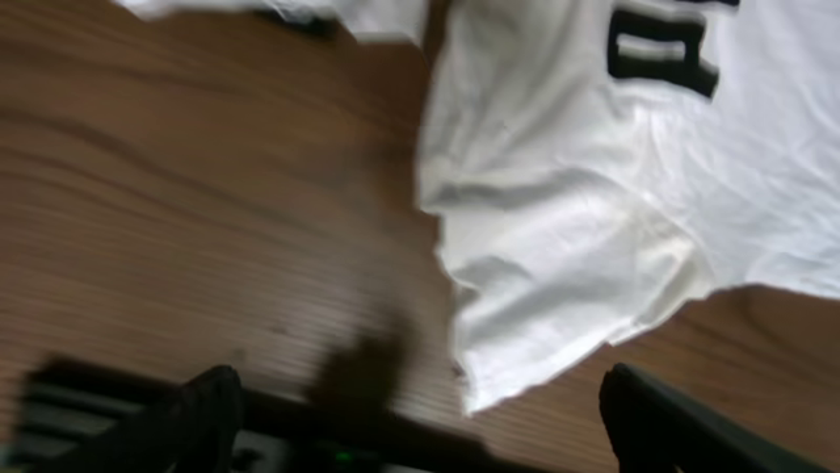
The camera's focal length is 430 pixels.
how far do I still have to push forward to be even with the white garment seen at (628, 195)
Use inches.
7.9
teleop check: sideways distance from claw to the white garment seen at (628, 195) (inches)?
5.5 right
